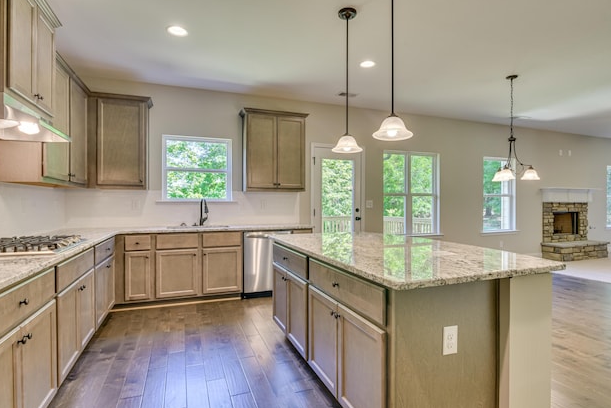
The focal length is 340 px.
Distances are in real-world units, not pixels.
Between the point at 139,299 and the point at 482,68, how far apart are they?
15.2 ft

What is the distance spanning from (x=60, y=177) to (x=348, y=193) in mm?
3724

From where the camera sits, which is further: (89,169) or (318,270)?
(89,169)

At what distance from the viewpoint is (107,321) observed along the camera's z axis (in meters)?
3.39

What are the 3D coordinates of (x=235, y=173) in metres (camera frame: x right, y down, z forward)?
(-0.96, -0.42, 4.65)

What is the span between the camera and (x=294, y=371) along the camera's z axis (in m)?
2.39

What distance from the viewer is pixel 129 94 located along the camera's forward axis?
4.13m

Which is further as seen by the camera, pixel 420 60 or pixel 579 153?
pixel 579 153

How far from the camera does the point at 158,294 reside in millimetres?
3792

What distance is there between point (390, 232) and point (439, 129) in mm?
2092

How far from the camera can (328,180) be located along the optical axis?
5281 millimetres

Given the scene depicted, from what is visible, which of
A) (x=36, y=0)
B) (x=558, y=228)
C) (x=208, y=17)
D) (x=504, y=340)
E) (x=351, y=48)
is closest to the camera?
(x=504, y=340)

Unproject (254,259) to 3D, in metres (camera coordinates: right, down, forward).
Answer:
(-0.63, 0.68, 4.17)

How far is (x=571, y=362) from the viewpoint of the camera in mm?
2508

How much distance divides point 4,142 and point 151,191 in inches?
69.0

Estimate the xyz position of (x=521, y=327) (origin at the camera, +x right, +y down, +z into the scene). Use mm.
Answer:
(1059, 605, 1654)

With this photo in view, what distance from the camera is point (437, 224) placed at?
6105mm

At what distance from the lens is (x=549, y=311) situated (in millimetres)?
1691

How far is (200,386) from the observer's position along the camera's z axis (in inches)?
86.8

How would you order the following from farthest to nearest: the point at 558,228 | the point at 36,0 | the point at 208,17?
the point at 558,228, the point at 208,17, the point at 36,0

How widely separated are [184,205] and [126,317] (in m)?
1.50

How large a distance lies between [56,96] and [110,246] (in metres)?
1.44

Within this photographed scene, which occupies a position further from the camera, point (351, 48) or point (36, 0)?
point (351, 48)
